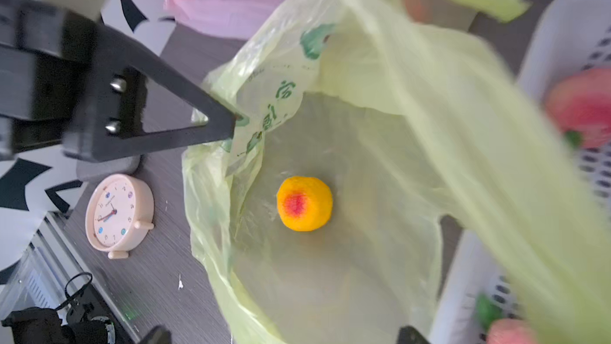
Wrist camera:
Input: Hey, how wide's the yellow fruit at x=305, y=198? Report lengths in mm.
Output: 68
